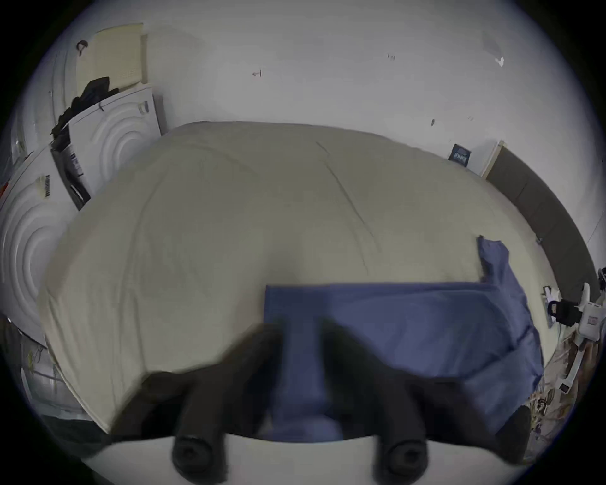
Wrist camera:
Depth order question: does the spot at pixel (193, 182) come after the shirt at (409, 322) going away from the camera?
Yes
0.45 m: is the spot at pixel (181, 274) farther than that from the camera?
No
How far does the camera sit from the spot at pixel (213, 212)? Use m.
0.282 m
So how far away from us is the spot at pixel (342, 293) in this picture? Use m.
0.211 m
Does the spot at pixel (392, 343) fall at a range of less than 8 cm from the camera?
No
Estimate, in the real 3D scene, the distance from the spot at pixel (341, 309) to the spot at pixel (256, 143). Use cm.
53.3 cm
